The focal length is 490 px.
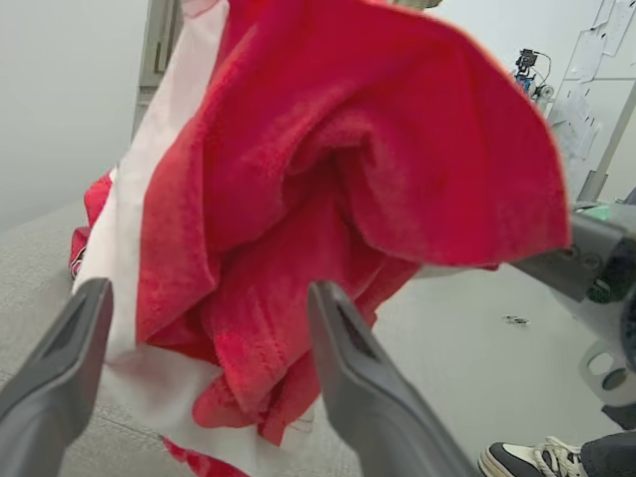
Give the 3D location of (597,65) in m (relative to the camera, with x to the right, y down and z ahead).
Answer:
(1.867, -1.177, 3.882)

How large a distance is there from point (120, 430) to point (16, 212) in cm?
77.5

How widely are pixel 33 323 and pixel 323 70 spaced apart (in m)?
0.357

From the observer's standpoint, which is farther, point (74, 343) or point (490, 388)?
point (490, 388)

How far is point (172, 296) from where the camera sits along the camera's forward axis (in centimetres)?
12.9

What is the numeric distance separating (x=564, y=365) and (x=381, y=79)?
5.365 feet

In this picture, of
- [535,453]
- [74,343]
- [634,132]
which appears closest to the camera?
[74,343]

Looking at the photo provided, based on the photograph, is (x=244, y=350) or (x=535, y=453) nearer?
(x=244, y=350)

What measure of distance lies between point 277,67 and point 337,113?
1.9 centimetres

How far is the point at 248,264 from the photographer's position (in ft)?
0.478

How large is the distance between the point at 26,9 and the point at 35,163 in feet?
0.972

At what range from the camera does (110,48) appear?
1136 millimetres

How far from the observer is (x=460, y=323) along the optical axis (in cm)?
165.6

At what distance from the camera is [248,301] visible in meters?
0.145

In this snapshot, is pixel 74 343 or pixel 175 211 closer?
pixel 74 343

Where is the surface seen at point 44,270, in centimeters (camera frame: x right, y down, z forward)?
(-26.5, 3.0, 43.4)

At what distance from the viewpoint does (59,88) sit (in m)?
0.960

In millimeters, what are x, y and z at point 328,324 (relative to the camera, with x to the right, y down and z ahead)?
(2, 17, 97)

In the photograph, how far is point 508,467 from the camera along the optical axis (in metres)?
0.911

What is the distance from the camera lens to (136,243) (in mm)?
135

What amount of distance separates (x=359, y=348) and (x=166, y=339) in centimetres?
7.6

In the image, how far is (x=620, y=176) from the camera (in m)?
3.599

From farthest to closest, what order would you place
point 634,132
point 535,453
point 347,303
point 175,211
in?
point 634,132, point 535,453, point 175,211, point 347,303
